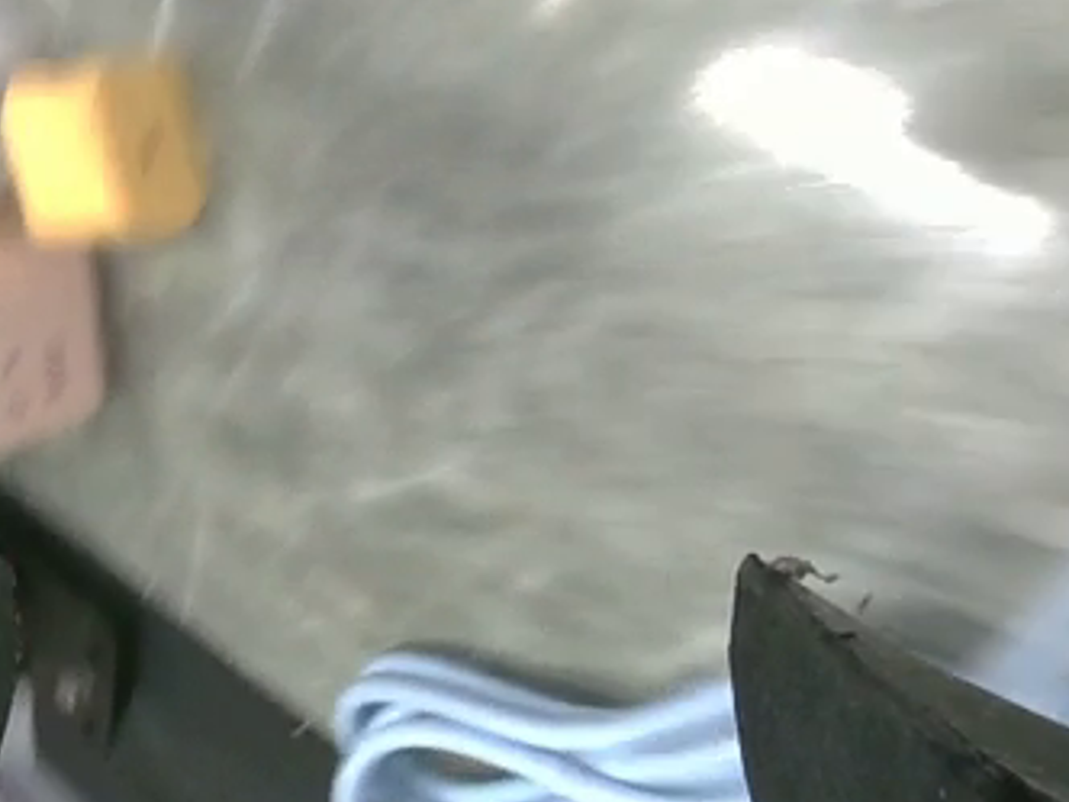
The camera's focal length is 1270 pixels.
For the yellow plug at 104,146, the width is 5.0cm.
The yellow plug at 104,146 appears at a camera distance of 31.1cm.
